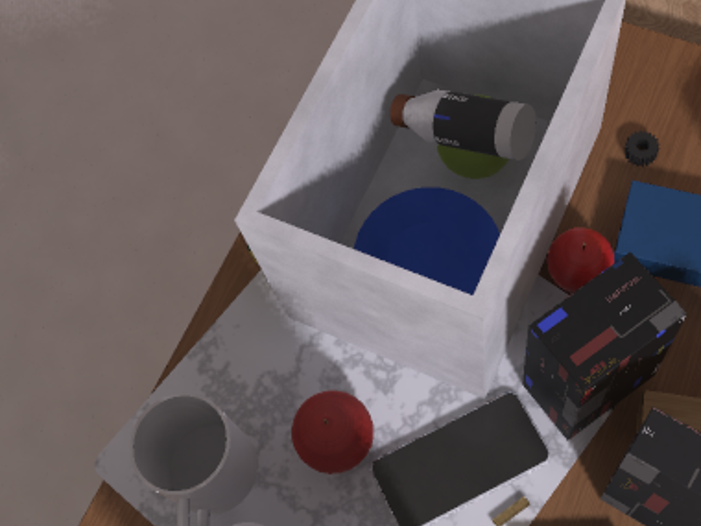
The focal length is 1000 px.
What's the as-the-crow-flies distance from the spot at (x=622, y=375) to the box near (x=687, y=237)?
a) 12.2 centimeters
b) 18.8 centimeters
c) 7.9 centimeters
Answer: b)
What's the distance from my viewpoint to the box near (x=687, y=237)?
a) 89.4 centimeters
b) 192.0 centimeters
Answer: a)
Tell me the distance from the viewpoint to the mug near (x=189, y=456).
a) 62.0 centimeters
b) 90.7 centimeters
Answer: b)
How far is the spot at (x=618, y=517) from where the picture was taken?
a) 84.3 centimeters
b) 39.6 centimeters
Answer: a)
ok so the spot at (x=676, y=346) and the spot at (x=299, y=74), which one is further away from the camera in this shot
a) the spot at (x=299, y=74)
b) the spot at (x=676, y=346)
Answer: a)
